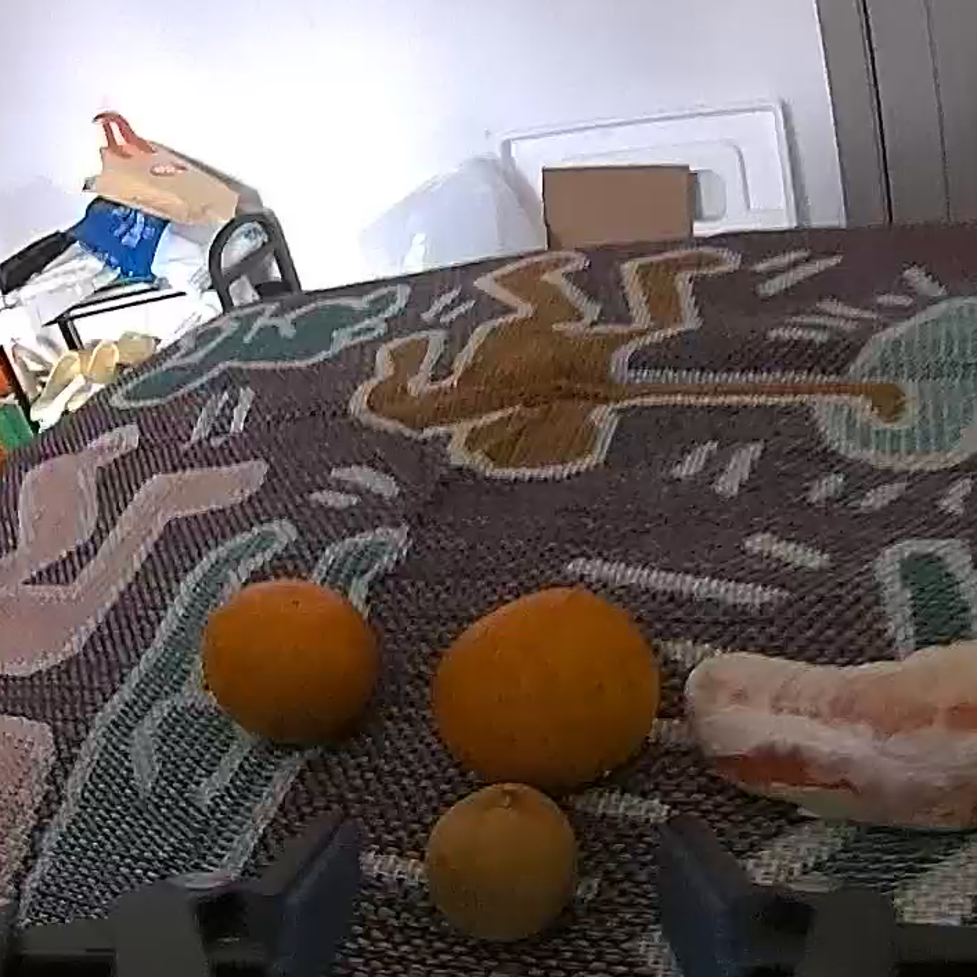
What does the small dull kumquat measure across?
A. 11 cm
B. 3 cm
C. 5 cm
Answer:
B
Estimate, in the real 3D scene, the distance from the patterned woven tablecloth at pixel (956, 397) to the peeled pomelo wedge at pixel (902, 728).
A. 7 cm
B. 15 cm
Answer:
B
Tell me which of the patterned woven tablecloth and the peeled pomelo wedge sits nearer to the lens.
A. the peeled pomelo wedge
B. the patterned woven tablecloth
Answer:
A
